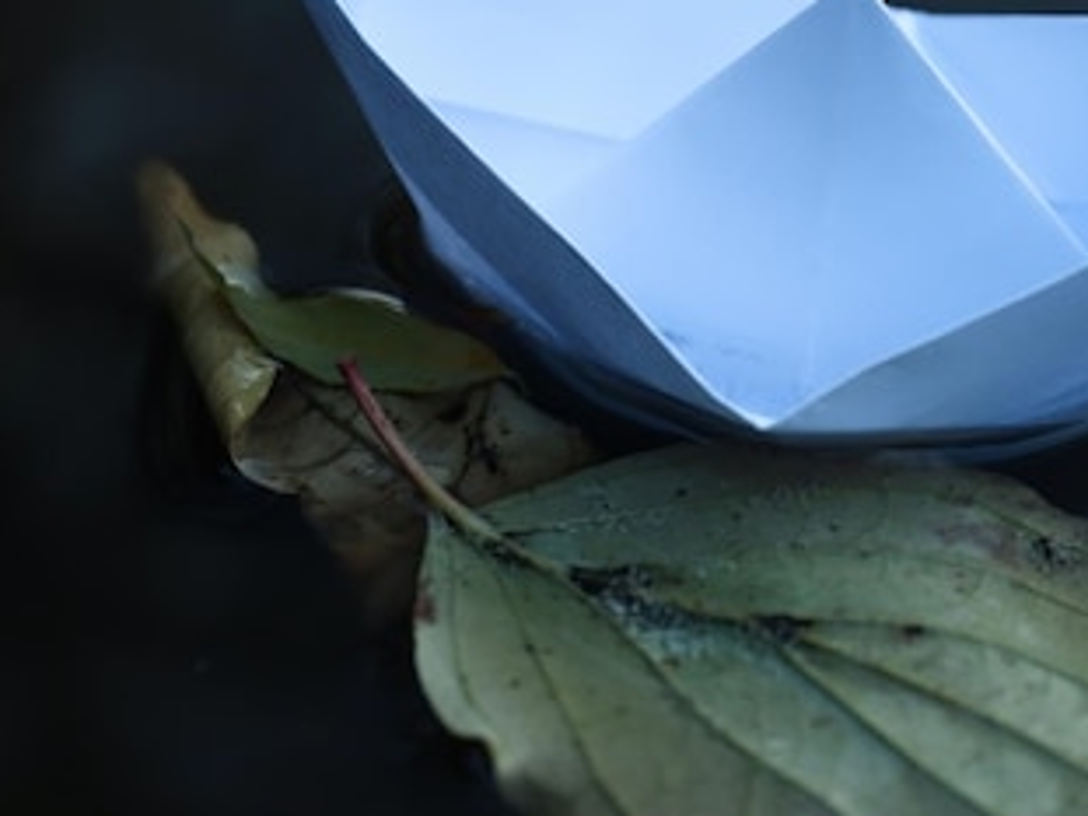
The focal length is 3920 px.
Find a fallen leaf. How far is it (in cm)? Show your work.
Pixel: (327, 418)
Edges: (138, 190), (488, 502)
Size in pixels = √((488 - 138)² + (502 - 190)²) = 469 px
Physical size ≈ 5.5 cm
Depth = focal length · physical size / size in pixels = 3920 · 5.5 / 469 = 46.0 cm
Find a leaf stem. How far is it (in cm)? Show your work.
Pixel: (414, 464)
Edges: (341, 362), (484, 544)
Size in pixels = √((484 - 341)² + (544 - 362)²) = 231 px
Physical size ≈ 2.7 cm
Depth = focal length · physical size / size in pixels = 3920 · 2.7 / 231 = 45.8 cm
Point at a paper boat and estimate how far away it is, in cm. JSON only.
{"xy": [848, 173], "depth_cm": 45.2}
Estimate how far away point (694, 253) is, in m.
0.452
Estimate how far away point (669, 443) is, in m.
0.460
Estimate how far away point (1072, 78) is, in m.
0.464
